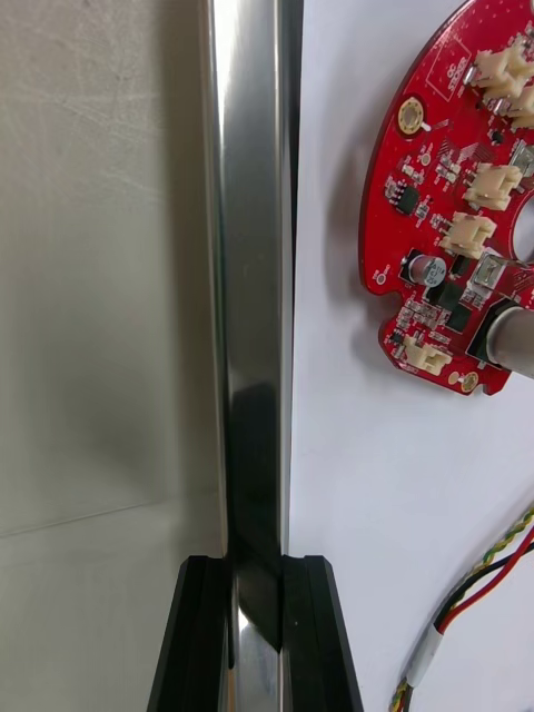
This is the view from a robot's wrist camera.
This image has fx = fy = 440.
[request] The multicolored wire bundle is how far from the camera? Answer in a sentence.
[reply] In this image, the depth of the multicolored wire bundle is roughly 0.164 meters.
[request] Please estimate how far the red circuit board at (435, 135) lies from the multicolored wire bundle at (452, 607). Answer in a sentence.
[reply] The distance of the red circuit board at (435, 135) from the multicolored wire bundle at (452, 607) is about 0.163 meters.
